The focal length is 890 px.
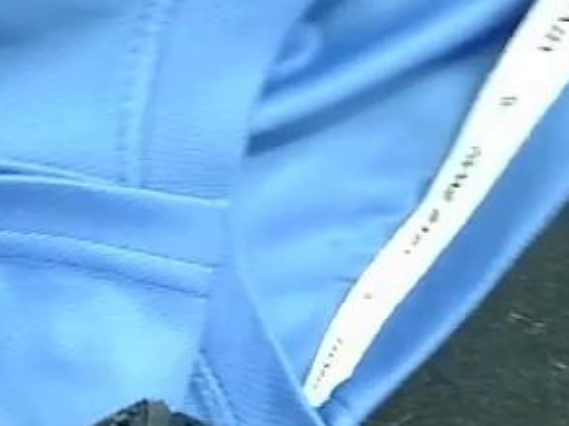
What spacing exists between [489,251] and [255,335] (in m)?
0.049

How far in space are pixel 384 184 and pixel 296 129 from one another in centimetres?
2.1

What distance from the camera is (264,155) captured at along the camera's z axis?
17.7 centimetres

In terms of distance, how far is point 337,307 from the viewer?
18.1cm

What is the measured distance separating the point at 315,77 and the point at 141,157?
3.8 cm

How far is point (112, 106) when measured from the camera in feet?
0.528

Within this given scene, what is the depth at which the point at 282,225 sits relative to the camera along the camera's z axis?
0.179 m

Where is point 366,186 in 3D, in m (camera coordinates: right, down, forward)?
(0.016, -0.005, 0.183)

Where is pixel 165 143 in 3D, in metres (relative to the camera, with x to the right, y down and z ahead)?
(-0.022, -0.013, 0.163)

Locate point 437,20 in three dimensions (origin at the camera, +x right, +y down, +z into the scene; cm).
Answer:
(2.9, -3.6, 17.8)

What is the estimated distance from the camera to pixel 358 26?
0.572 feet

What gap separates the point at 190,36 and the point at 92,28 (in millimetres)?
18

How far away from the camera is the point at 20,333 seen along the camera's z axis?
16.3 centimetres

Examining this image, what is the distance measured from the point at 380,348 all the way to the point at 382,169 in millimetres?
36

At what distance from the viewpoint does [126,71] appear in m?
0.161

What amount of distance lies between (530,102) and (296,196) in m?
0.047

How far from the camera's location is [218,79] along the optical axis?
0.164 metres

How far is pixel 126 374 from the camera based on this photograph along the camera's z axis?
0.539 feet
